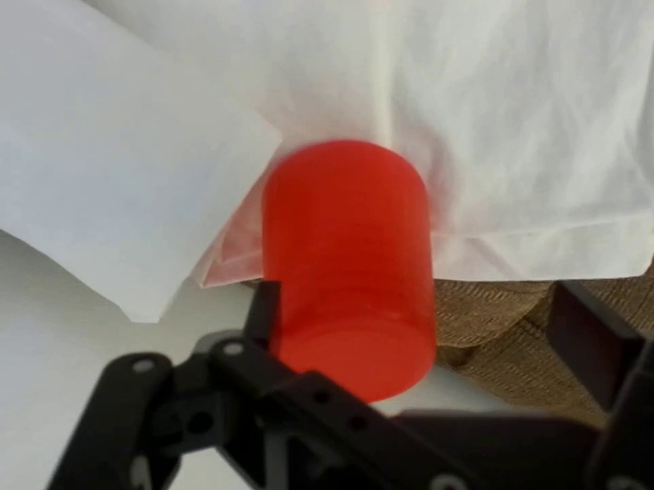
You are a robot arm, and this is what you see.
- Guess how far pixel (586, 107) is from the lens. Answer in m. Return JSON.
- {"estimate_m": 0.207}
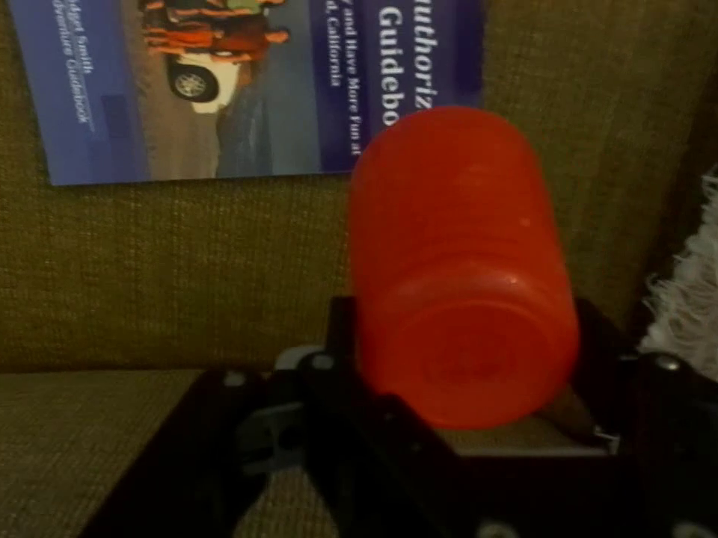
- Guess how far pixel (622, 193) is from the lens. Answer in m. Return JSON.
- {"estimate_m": 0.312}
